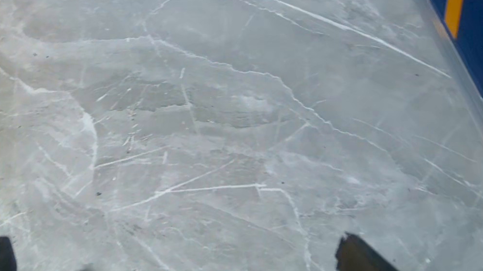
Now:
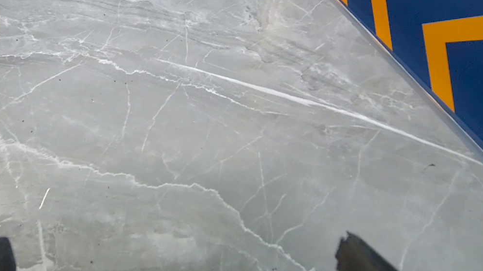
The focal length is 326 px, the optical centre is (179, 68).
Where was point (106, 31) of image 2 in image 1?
out of view
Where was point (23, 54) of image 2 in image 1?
out of view
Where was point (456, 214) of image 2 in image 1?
[420, 103]
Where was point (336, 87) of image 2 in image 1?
[367, 17]
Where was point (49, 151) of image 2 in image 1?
[180, 47]
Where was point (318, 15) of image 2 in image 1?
out of view
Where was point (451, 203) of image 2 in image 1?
[420, 97]
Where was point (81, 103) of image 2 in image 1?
[195, 17]
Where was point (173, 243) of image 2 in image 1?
[254, 102]
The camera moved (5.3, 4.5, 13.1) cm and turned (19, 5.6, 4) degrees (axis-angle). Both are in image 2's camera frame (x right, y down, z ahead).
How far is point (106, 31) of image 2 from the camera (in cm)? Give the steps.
In image 1: out of view, so can't triangulate
Estimated depth ≈ 29.5 cm
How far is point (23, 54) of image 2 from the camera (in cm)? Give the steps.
In image 1: out of view, so can't triangulate
Estimated depth ≈ 27.1 cm
